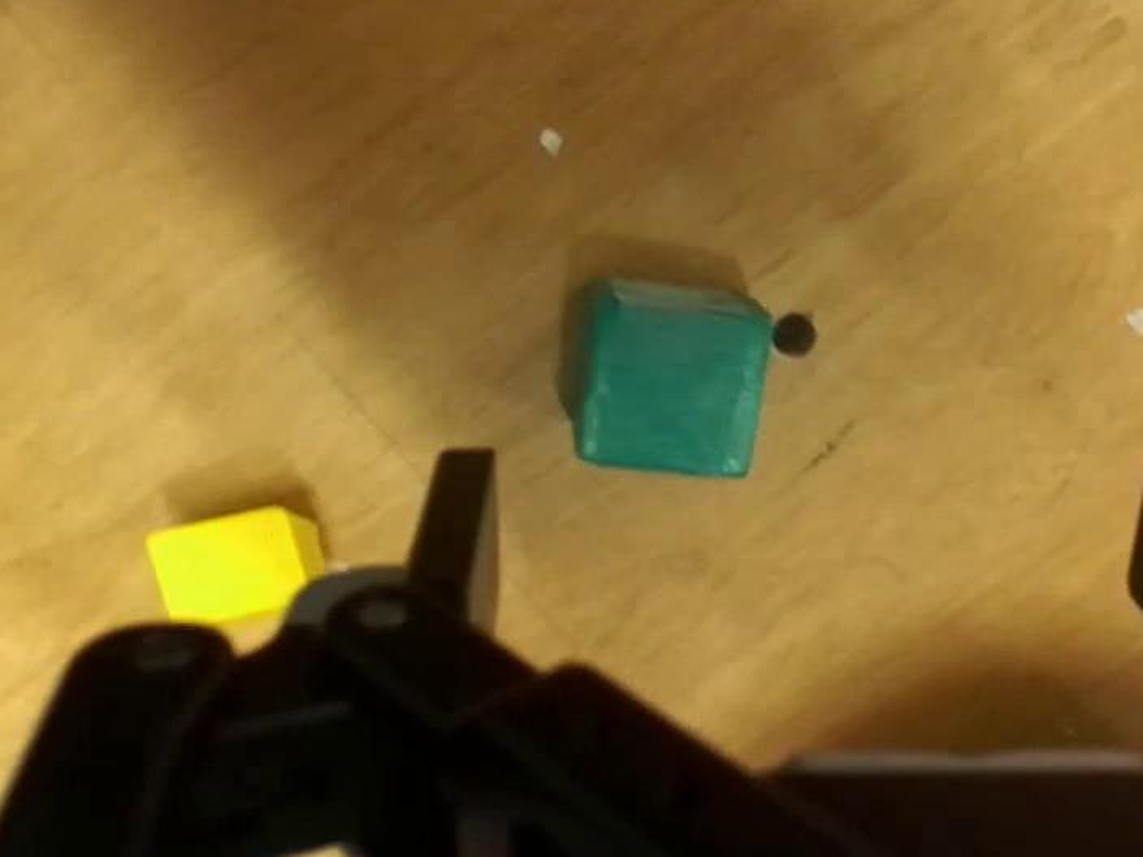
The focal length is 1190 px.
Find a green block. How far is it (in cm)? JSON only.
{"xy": [671, 359], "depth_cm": 22.1}
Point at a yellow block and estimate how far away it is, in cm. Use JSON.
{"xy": [239, 562], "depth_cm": 23.2}
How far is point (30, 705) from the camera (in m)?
0.258
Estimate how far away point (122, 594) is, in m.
0.253
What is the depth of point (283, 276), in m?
0.237
